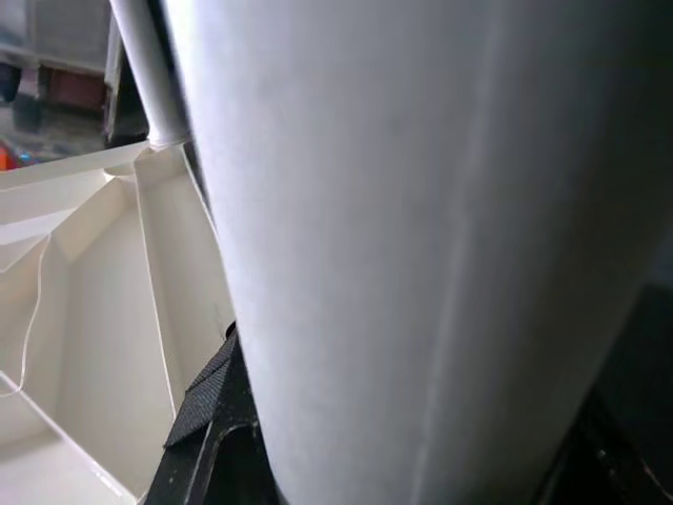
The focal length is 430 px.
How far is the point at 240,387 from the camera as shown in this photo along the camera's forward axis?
6.7cm

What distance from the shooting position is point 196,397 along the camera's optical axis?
0.238 ft

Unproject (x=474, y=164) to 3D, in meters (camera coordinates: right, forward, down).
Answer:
(0.014, 0.043, -0.008)

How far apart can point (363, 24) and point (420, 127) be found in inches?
0.51

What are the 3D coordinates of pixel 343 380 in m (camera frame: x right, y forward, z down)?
(0.001, 0.054, 0.017)

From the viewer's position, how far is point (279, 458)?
61mm

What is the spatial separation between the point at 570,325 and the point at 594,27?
0.106ft

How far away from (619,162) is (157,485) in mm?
71

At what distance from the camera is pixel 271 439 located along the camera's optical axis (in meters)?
0.06

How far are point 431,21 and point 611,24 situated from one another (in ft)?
0.06

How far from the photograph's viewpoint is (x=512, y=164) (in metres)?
0.04

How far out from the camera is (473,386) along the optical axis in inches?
2.06

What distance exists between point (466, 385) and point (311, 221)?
0.090 ft

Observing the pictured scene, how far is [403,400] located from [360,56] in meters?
0.04

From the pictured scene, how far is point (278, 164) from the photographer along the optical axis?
0.168ft

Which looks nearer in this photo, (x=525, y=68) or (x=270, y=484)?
(x=525, y=68)

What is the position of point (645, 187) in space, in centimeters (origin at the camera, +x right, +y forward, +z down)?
(3.3, 4.6, -0.6)

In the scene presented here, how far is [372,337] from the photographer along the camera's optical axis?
51mm

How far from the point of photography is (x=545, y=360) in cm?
5.2
